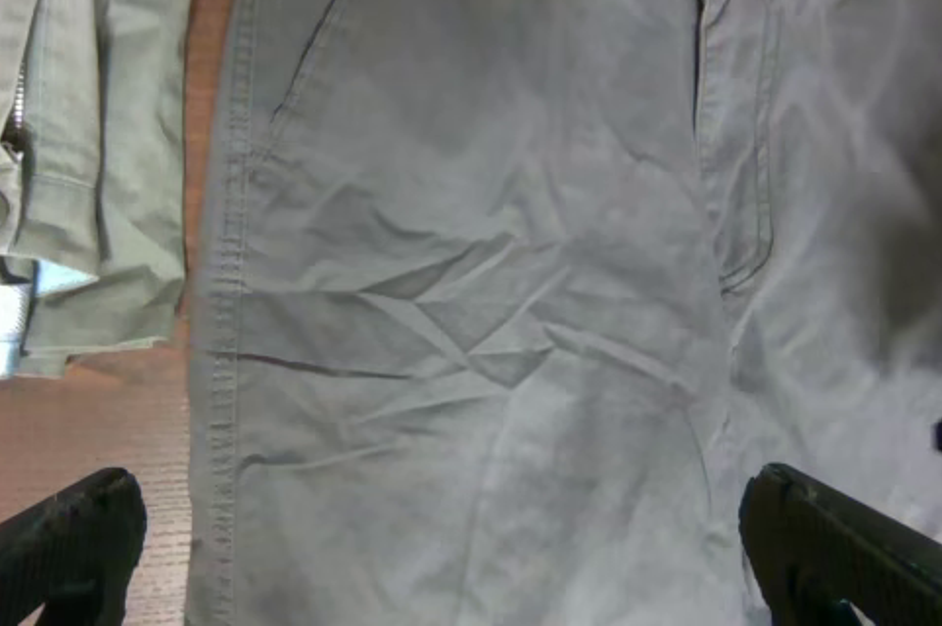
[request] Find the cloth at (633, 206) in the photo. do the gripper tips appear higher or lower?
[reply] In the photo, the gripper tips appear lower than the cloth at (633, 206).
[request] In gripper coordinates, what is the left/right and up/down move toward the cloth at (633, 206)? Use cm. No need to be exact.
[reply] It's 10 cm to the right and 5 cm down in the gripper's frame.
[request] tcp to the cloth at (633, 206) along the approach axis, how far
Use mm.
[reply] Estimated 260 mm.
